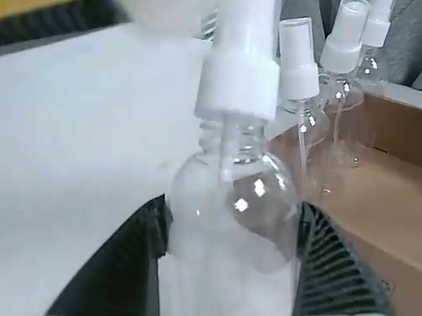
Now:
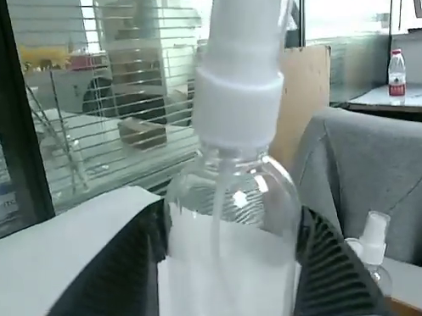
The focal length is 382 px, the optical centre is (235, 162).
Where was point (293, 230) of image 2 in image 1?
moved
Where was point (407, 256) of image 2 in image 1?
[400, 77]
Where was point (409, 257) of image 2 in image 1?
[401, 77]
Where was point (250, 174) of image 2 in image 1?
moved
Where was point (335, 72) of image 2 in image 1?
out of view
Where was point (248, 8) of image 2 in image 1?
moved
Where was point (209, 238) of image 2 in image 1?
moved
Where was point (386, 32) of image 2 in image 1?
out of view
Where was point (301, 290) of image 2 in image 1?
on the gripper
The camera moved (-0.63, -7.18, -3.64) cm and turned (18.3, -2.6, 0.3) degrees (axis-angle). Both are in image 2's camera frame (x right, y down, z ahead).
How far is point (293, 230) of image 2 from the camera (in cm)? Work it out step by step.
In image 1: it moved, so can't triangulate
Depth by eye ≈ 12.1 cm
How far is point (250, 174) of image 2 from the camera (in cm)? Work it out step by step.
In image 1: it moved, so can't triangulate
Depth by eye ≈ 10.8 cm
